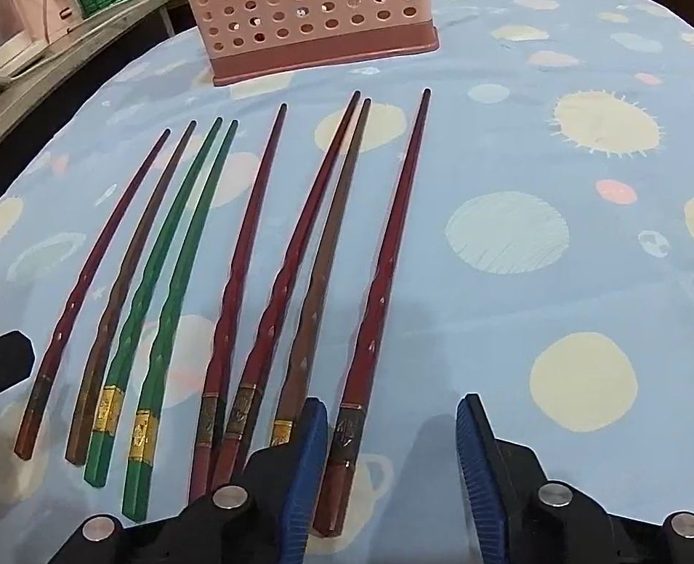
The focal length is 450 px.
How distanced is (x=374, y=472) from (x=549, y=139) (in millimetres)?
177

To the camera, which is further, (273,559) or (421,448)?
(421,448)

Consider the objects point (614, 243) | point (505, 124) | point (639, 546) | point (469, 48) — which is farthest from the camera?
point (469, 48)

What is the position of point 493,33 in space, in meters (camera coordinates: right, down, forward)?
(0.111, -0.200, 0.306)

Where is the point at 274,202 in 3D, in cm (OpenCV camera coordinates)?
(-3.5, -3.8, 21.3)

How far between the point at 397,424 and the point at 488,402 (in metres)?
0.028

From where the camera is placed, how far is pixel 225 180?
23.6cm

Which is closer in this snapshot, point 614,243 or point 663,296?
point 663,296

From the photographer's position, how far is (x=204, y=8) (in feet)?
0.951

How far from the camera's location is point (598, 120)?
20.7 cm

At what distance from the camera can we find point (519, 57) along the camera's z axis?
0.270m

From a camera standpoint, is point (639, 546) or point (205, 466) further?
point (205, 466)

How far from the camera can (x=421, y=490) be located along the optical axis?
11.5 centimetres

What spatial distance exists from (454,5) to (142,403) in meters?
0.430

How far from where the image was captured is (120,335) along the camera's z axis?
180 mm

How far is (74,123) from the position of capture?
1.296ft

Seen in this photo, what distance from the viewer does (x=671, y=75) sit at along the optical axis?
0.233 m

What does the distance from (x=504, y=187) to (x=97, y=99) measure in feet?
1.498

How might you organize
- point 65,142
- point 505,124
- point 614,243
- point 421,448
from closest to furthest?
point 421,448 < point 614,243 < point 505,124 < point 65,142

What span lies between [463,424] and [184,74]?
413 millimetres

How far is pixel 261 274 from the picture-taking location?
0.183 meters

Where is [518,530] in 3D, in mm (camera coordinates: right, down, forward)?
(29, 43, 65)

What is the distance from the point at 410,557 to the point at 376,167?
0.169 meters
